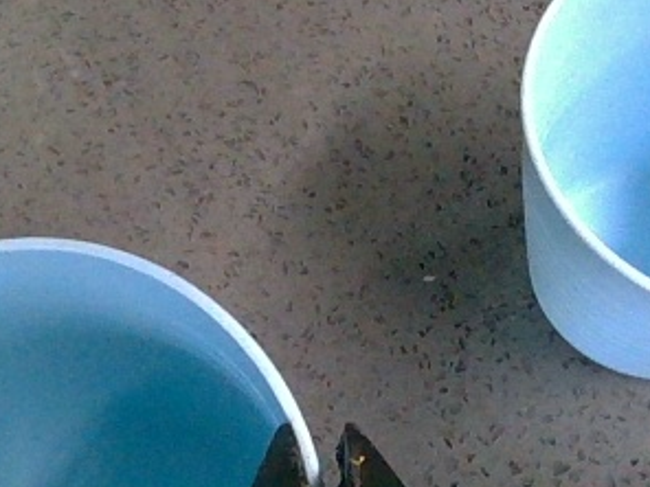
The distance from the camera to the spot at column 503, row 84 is 9.5in.
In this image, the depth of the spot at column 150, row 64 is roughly 10.0in.
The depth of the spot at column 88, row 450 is 6.3in.
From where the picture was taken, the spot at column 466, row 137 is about 9.3in away.
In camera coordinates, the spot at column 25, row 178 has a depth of 9.7in.
